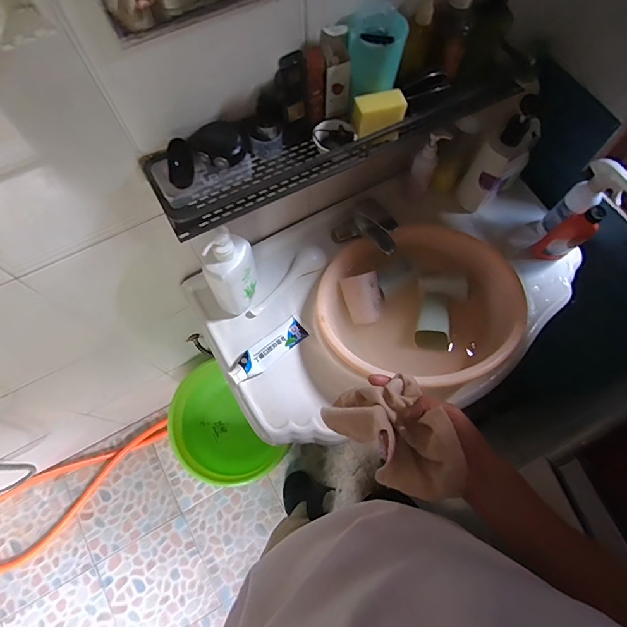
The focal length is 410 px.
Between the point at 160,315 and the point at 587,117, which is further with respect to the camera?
the point at 160,315

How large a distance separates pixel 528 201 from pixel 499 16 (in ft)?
1.42

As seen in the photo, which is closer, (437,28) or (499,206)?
(437,28)

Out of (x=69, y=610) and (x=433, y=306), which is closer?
(x=433, y=306)

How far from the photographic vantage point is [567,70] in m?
0.78

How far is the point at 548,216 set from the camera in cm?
85.3

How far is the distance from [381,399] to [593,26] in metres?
0.74

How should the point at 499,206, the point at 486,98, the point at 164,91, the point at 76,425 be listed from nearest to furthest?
the point at 164,91 → the point at 486,98 → the point at 499,206 → the point at 76,425

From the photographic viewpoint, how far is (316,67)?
0.53 metres

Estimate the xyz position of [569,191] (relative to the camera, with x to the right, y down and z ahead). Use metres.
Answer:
(0.490, -0.233, 0.787)

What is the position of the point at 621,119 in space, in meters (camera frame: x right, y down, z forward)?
(0.559, -0.352, 0.746)

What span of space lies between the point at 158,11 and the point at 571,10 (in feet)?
2.87

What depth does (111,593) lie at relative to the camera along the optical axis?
1.35 metres

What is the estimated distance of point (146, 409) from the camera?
1.35m

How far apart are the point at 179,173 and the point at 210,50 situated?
0.15 meters

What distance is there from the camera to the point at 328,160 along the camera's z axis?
60.1 cm

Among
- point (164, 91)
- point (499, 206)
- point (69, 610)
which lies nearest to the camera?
point (164, 91)

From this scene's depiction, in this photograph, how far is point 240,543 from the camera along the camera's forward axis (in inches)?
54.01

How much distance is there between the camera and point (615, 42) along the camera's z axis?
2.231 ft

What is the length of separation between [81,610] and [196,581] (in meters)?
0.38

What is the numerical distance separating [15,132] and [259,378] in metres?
1.67

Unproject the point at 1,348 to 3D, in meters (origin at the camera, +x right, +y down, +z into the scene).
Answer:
(-0.760, 0.085, 1.002)

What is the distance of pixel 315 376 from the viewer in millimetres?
810
